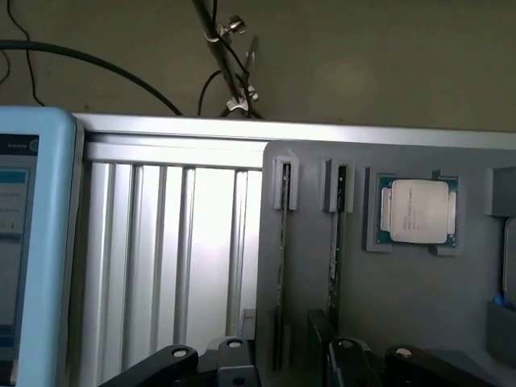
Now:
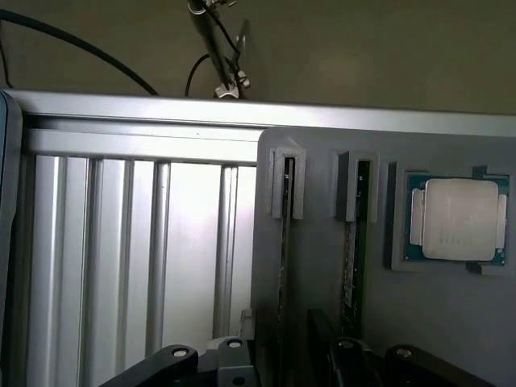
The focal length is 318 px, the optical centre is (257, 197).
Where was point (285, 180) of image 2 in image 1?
[283, 180]
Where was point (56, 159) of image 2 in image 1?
[107, 165]
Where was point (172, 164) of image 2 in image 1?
[197, 169]
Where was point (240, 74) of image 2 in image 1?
[250, 89]
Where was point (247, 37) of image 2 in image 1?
[256, 52]
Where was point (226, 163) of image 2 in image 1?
[238, 168]
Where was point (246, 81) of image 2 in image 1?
[255, 95]
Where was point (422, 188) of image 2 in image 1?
[390, 187]
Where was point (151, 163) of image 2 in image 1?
[180, 168]
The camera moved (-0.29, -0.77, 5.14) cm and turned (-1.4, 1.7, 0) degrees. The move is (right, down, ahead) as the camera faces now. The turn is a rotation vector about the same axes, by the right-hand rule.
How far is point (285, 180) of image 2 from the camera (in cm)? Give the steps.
In image 1: (283, 180)
Lens distortion: small
With the camera's turn undone = (283, 180) rotated by (1.4, -1.7, 0) degrees = (274, 172)
Disparity in x = 274 − 285 = -11 px
Pixels from centre = 274 − 257 = 17 px
Depth = (focal length × move right − pixels from centre × move ahead) ÷ disparity = (318 × (-0.29) − 17 × 5.14) ÷ (-11) = (-92.22 − 87.38) ÷ (-11) = -179.6 ÷ (-11) = 16.3 cm
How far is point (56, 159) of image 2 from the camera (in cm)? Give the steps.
In image 1: (107, 165)
Lens distortion: small
With the camera's turn undone = (107, 165) rotated by (1.4, -1.7, 0) degrees = (95, 157)
Disparity in x = 95 − 56 = 39 px
Pixels from centre = 95 − 257 = -162 px
Depth = (focal length × move right − pixels from centre × move ahead) ÷ disparity = (318 × (-0.29) − (-162) × 5.14) ÷ 39 = (-92.22 − (-832.68)) ÷ 39 = 740.46 ÷ 39 = 19.0 cm
